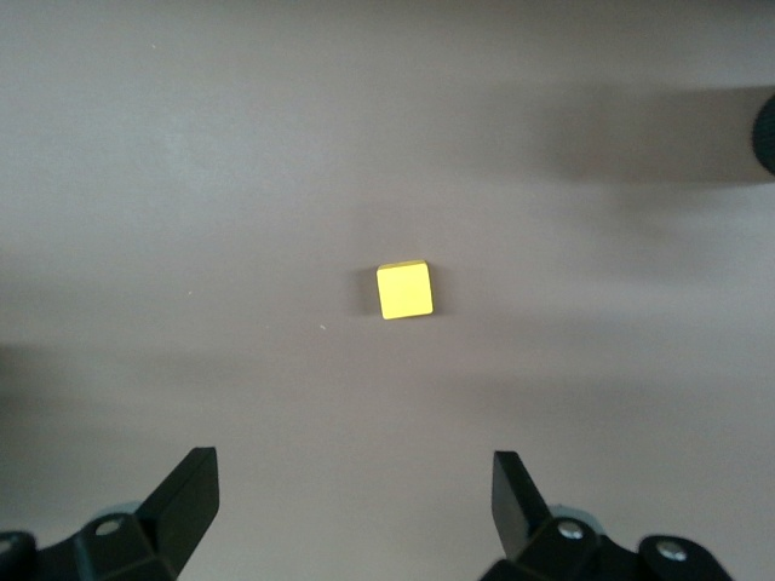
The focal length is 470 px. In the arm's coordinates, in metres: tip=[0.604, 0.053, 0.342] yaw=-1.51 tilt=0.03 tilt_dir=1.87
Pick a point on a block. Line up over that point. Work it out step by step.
Block: at (402, 292)
Going straight down, the gripper lands at: (385, 315)
Gap right in the image ≈ 0.017 m
Gap up in the image ≈ 0.023 m
Image right, in the arm's axes = (cos(yaw), sin(yaw)) = (cos(-1.51), sin(-1.51)) = (0.061, -0.998)
Image up, in the arm's axes = (-sin(yaw), cos(yaw)) = (0.998, 0.061)
Move = gap right * image right + gap up * image up = 0.017 * (0.061, -0.998) + 0.023 * (0.998, 0.061) = (0.024, -0.016) m
Goal = tip + move = (0.604, 0.053) + (0.024, -0.016) = (0.628, 0.037) m
Distance to move = sqrt(0.024^2 + (-0.016)^2) = 0.029 m
Lined up to begin with (within 0.02 m)? 0.029 >= 0.02, so no
